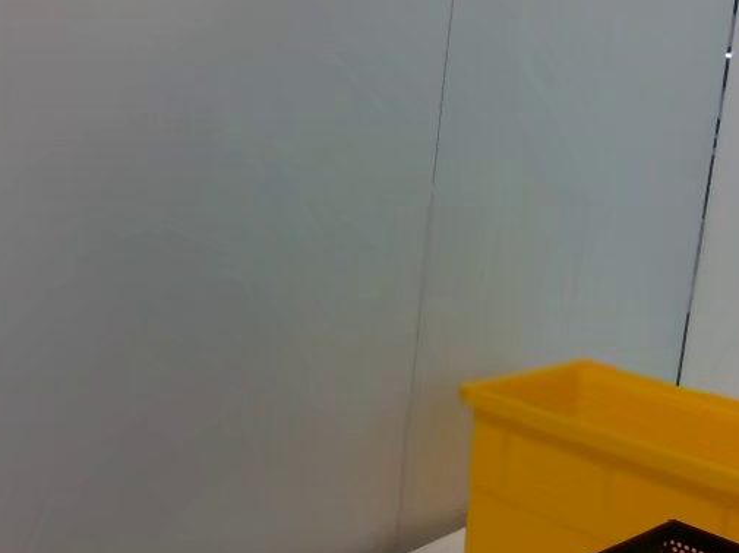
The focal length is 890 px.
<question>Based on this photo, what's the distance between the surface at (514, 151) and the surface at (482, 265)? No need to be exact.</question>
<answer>Best guess: 8 cm.</answer>
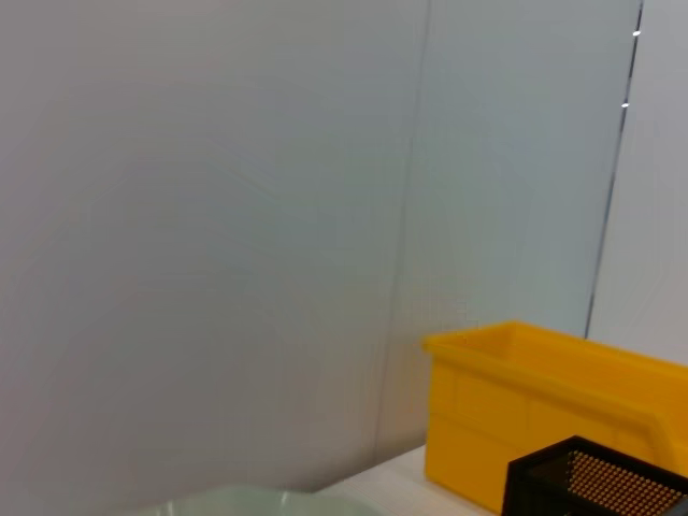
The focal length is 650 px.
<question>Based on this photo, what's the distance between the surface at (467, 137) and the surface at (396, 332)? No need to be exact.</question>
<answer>Best guess: 19 cm.</answer>
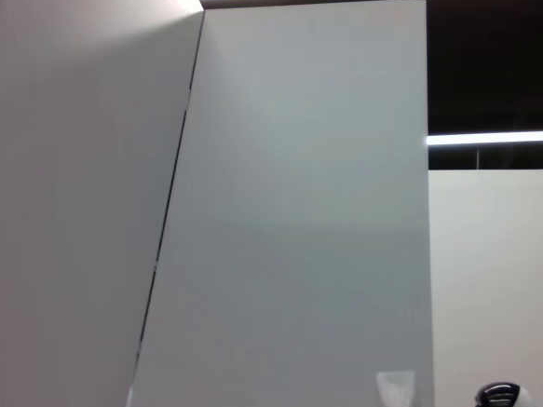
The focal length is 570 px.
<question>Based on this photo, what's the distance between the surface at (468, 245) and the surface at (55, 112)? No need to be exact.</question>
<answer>Best guess: 276 cm.</answer>
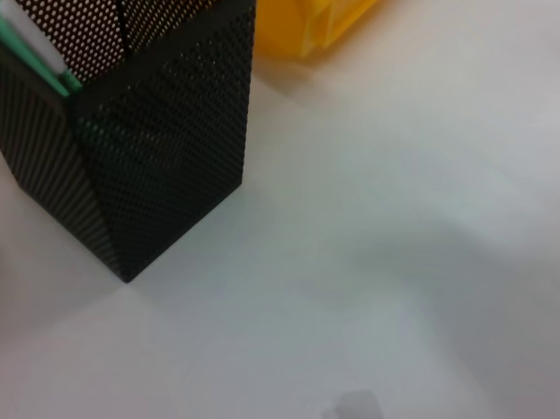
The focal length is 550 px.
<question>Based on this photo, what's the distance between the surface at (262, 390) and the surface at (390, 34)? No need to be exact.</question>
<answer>Best guess: 22 cm.</answer>
